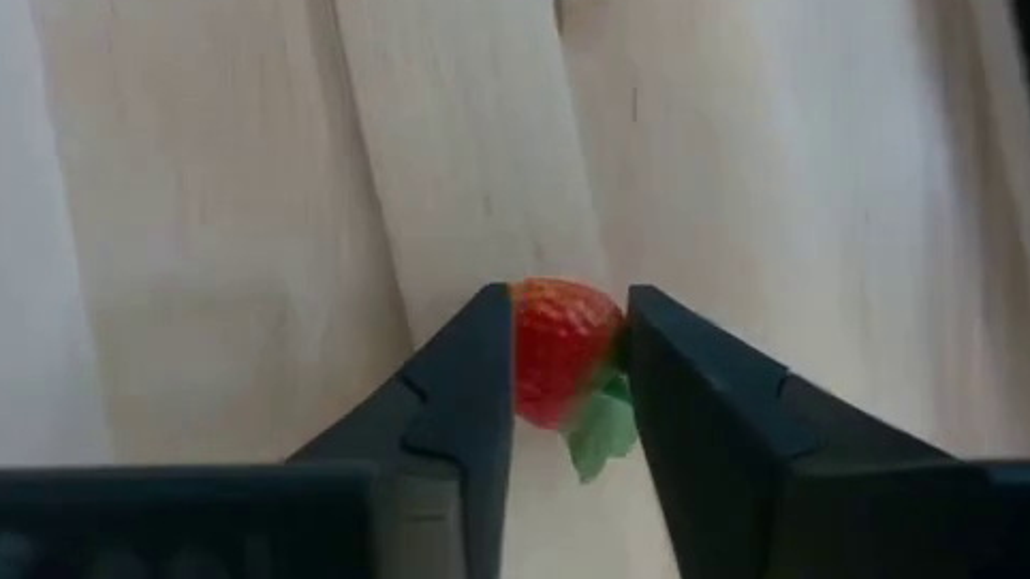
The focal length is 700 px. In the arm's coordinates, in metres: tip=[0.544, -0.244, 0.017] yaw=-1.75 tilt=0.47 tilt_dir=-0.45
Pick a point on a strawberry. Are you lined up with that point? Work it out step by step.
Strawberry: pixel (563, 345)
Going straight down, the gripper lands at: (588, 312)
Error right in the picture ≈ -0.005 m
Error up in the picture ≈ -0.006 m
Picture right, in the arm's axes = (cos(yaw), sin(yaw)) = (cos(-1.75), sin(-1.75)) = (-0.178, -0.984)
Picture up, in the arm's axes = (-sin(yaw), cos(yaw)) = (0.984, -0.178)
Move = error right × picture right + error up × picture up = -0.005 × (-0.178, -0.984) + (-0.006) × (0.984, -0.178) = (-0.005, 0.006) m
New position = tip + move = (0.544, -0.244) + (-0.005, 0.006) = (0.539, -0.238) m
Distance to move = √((-0.005)² + 0.006²) = 0.008 m
Lined up (within 0.02 m)? 0.008 < 0.02, so yes
